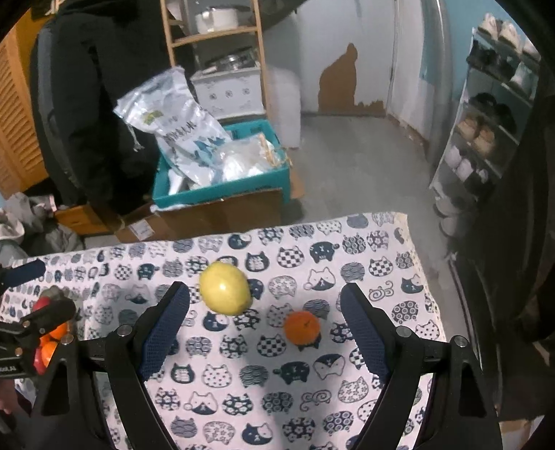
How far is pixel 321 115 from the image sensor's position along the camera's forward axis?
151.9cm

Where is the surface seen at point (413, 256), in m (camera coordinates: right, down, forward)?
(0.226, 0.052, 0.317)

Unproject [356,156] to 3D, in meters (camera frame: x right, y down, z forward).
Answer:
(0.450, -0.386, 1.167)

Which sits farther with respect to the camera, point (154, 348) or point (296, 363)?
point (296, 363)

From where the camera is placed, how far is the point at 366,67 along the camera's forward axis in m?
1.22

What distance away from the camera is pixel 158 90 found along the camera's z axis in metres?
0.46

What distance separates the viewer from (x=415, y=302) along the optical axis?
0.891ft

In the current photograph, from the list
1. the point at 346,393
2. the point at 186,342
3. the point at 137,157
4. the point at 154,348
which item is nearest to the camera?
the point at 154,348

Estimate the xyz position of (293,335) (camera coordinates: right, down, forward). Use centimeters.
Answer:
(2.2, 14.3, 26.4)

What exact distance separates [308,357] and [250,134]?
655mm

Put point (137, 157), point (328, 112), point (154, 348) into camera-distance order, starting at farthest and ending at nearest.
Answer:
point (328, 112), point (137, 157), point (154, 348)

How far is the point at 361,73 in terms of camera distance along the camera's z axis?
4.124 feet

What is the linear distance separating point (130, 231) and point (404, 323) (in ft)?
2.86

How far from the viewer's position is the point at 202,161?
0.56 m

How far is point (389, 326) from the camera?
75 millimetres

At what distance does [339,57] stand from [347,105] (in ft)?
1.28

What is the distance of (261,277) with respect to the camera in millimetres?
344

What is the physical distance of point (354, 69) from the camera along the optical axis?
1233mm

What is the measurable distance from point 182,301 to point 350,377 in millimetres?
264

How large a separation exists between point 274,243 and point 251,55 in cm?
70.9

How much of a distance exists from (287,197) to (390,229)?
32.2 centimetres

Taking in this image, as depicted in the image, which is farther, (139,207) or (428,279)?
(139,207)

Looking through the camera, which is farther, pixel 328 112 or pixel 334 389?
pixel 328 112
